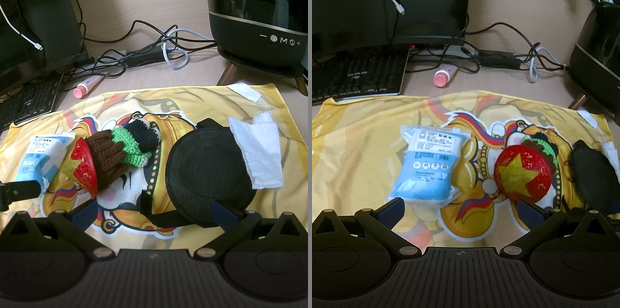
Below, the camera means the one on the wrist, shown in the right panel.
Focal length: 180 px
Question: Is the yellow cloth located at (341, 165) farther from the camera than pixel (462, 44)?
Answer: No

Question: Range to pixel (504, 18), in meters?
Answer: 0.379 meters

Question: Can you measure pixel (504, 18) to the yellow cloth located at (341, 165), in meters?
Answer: 0.516 meters

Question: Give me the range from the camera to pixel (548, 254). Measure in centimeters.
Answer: 5.4 centimeters

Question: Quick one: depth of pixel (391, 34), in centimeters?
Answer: 28.6 centimeters

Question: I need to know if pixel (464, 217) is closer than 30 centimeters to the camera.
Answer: Yes

